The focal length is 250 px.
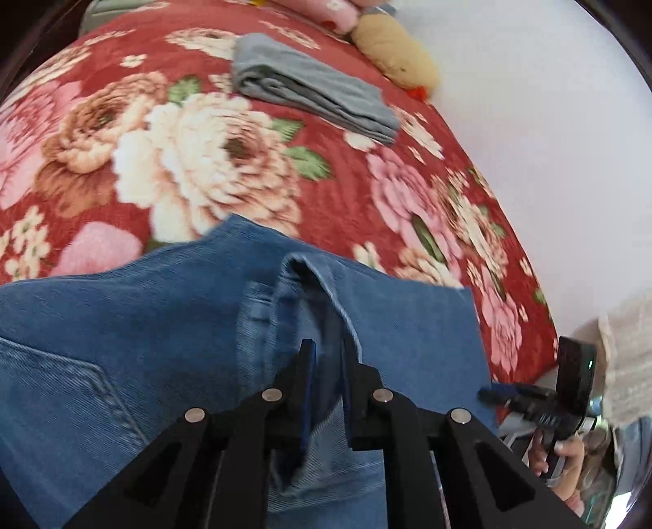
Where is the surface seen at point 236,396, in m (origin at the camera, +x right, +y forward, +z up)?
(-0.050, 0.120, -0.063)

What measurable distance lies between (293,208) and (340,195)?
0.070m

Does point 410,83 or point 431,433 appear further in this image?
point 410,83

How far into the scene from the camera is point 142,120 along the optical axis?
151 millimetres

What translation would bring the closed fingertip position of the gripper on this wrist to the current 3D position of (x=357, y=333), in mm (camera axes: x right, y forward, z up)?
(22, 49, -3)

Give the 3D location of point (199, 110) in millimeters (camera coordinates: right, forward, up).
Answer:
(-135, 193, 181)

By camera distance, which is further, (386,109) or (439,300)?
(386,109)

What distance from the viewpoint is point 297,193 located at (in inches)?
8.85

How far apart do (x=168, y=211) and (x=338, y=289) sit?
0.136 m

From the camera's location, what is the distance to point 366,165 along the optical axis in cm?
32.4

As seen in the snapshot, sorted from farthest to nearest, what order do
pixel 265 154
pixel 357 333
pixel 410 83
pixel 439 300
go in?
pixel 410 83
pixel 439 300
pixel 265 154
pixel 357 333

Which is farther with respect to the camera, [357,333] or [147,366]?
[357,333]

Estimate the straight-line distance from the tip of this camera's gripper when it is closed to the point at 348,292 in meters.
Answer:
0.064

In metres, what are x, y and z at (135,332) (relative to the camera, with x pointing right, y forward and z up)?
(-0.096, 0.097, -0.025)

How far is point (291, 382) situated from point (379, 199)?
0.273 meters

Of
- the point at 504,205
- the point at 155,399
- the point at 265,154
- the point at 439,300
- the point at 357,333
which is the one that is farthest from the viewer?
the point at 504,205

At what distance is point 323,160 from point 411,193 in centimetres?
17.8

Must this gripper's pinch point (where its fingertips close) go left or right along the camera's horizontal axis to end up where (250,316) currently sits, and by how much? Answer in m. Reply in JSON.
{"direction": "left", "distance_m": 0.044}

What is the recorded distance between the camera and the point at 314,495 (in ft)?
0.366

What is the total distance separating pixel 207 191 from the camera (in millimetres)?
171

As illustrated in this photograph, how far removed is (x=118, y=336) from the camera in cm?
9.0

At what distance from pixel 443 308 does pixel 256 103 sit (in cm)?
33.1

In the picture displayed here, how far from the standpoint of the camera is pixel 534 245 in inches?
21.70

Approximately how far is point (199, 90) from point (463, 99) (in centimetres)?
98.2

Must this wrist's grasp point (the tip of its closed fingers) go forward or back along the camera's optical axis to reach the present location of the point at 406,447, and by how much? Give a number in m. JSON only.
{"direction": "back", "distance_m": 0.077}

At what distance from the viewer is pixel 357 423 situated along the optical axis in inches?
2.72

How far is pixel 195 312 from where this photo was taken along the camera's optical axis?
12.1 centimetres
